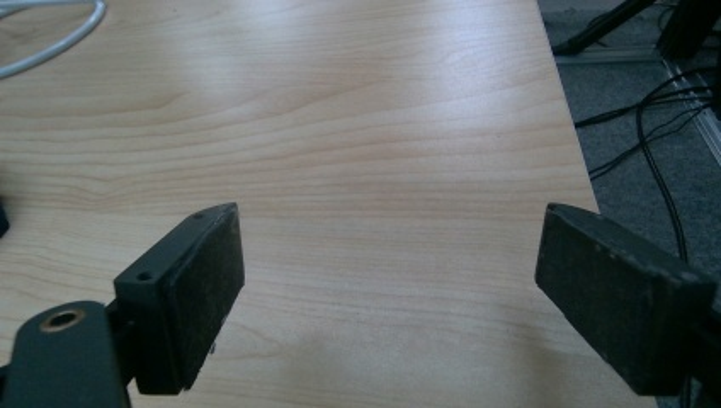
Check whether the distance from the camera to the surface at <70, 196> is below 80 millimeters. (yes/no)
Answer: No
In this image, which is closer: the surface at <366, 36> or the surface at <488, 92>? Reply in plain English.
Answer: The surface at <488, 92> is in front.
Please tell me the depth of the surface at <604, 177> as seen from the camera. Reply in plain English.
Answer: The camera is 980 millimeters from the surface at <604, 177>.
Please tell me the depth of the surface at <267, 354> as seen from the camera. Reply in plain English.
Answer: The depth is 120 millimeters.
